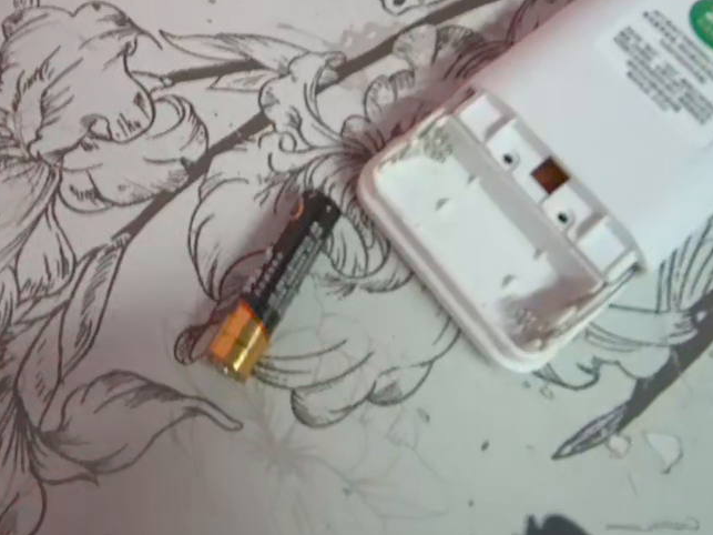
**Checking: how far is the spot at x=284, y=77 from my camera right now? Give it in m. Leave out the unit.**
0.190

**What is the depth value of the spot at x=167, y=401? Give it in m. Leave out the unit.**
0.162

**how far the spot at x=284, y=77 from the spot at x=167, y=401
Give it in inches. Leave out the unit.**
3.2

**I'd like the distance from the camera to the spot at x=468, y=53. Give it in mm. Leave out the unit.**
207

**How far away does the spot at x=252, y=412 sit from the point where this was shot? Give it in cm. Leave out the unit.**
16.7

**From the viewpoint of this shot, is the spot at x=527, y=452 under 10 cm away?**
no

